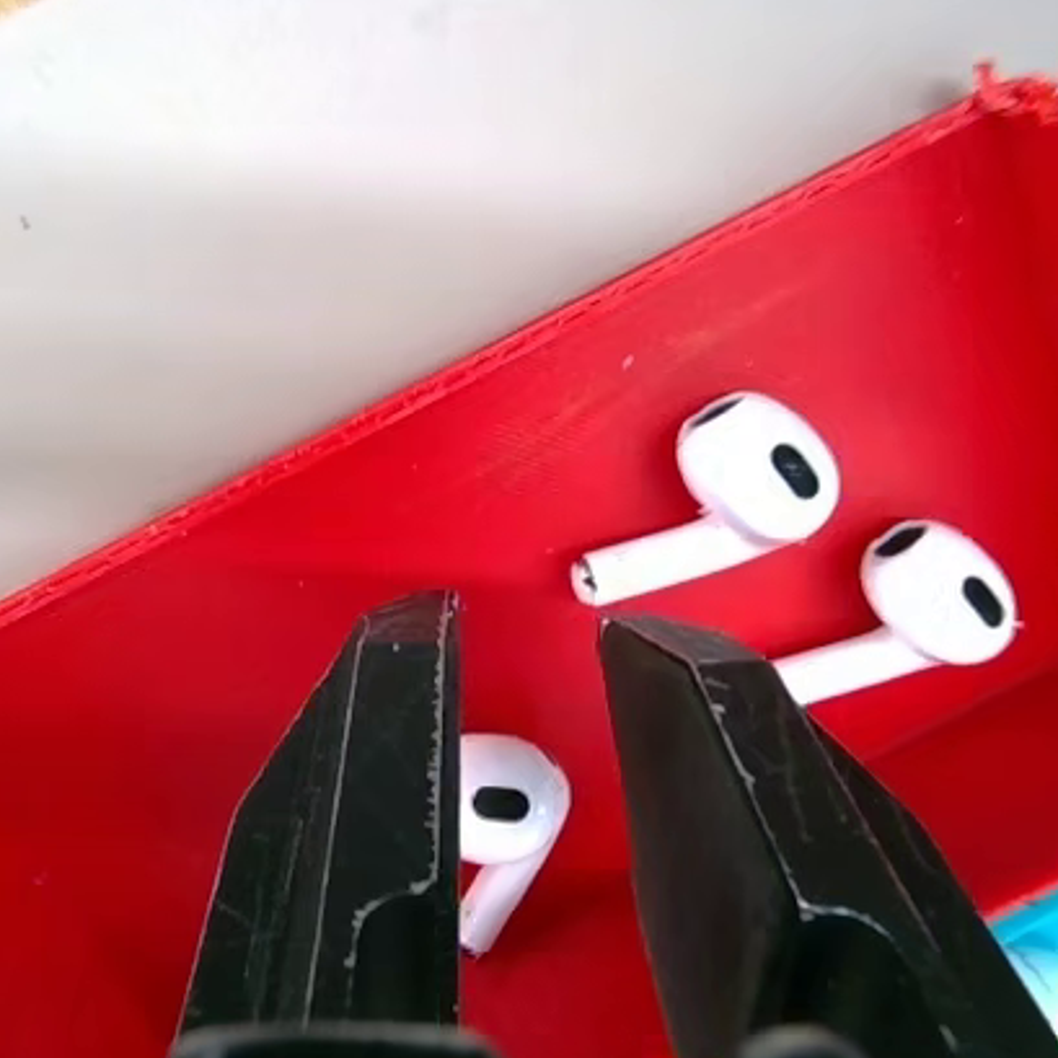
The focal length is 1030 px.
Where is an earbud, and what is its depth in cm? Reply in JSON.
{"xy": [945, 604], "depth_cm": 12.0}
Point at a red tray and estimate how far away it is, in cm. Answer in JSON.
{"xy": [1025, 314], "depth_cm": 12.2}
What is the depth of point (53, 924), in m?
0.12
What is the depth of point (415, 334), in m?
0.12
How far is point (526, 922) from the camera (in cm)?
13.7
